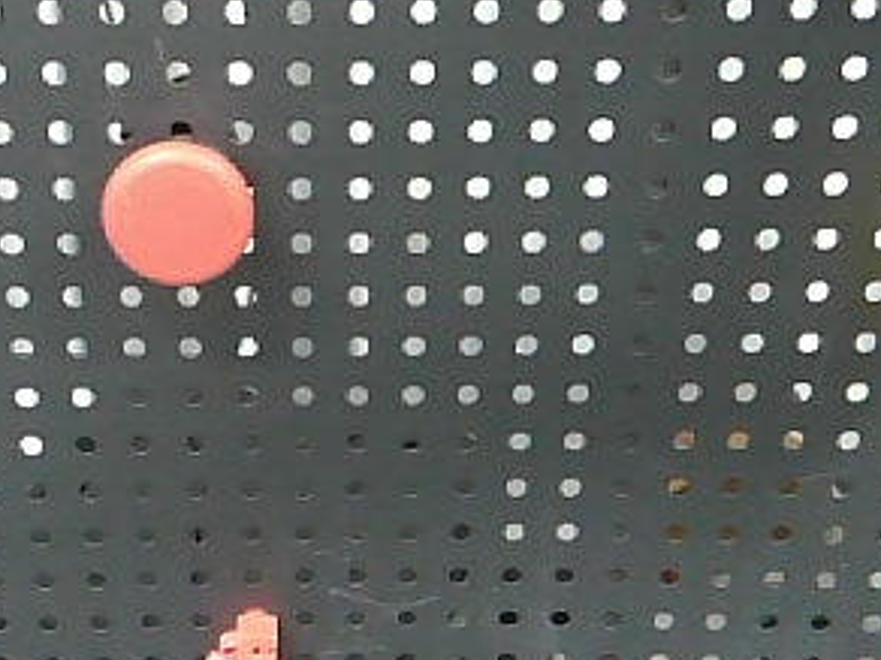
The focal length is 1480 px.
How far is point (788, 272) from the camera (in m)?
0.408
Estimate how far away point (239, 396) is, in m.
0.426
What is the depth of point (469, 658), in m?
0.465
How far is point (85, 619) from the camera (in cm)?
45.7
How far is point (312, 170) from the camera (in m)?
0.395
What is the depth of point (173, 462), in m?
0.435
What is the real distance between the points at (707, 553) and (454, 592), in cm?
7.7
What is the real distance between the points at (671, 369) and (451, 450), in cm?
6.7
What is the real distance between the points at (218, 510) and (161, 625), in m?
0.044
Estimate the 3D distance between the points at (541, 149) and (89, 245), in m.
0.124
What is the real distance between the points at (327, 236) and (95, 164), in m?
0.065
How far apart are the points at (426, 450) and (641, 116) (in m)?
0.113
